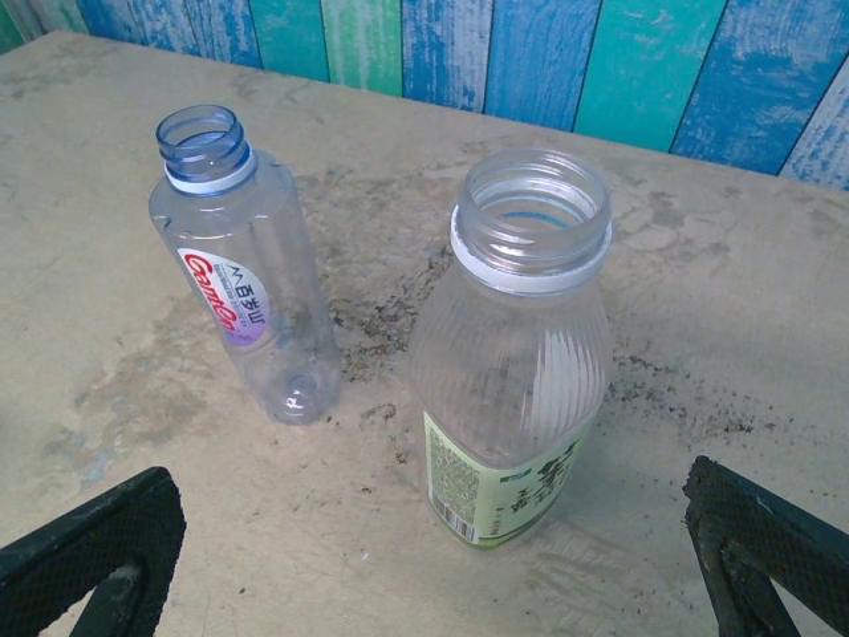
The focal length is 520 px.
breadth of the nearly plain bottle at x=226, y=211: 51 mm.
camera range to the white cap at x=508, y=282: 124 mm.
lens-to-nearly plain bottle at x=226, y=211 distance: 188 mm.
